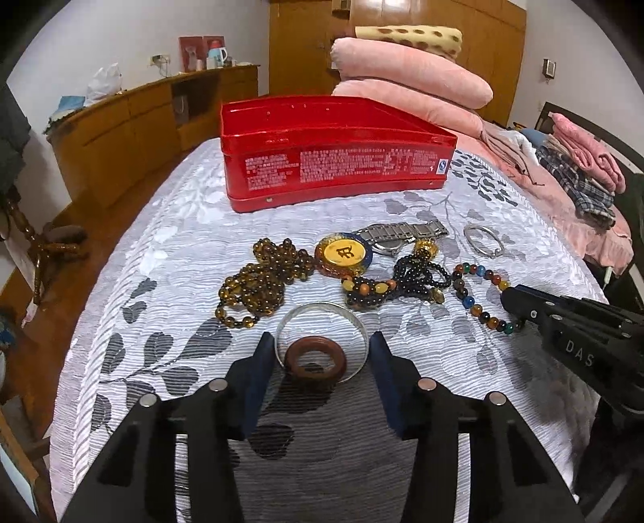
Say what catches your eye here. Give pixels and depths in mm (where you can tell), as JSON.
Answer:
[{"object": "silver bangle", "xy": [322, 318]}, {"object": "yellow pendant", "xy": [343, 254], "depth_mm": 157}, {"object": "brown wooden ring", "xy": [315, 359]}, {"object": "steel watch", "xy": [403, 233], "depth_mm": 182}, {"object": "red tin box", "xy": [334, 149], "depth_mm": 184}, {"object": "wooden sideboard", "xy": [141, 133], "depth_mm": 1010}]

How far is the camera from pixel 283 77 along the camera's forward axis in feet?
9.332

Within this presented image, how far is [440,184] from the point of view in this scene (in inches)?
10.00

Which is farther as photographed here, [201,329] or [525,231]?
[525,231]

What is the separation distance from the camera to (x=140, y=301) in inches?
5.16

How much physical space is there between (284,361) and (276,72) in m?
4.153

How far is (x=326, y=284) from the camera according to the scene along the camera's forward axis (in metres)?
0.152

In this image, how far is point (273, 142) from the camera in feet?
0.533

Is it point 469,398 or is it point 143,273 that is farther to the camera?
point 143,273

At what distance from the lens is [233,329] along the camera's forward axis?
127 mm

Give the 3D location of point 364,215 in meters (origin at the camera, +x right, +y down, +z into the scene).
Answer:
(0.036, -0.050, 0.205)

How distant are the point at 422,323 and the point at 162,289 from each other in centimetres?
16.7

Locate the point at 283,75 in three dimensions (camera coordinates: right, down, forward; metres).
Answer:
(-0.585, -3.006, 2.808)

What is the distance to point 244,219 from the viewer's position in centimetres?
19.4

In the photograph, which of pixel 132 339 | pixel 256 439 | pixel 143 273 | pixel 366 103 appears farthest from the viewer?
pixel 366 103

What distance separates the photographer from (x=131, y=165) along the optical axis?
103.5 centimetres

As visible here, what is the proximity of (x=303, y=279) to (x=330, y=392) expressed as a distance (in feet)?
0.233

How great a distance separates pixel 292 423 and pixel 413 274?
114 mm
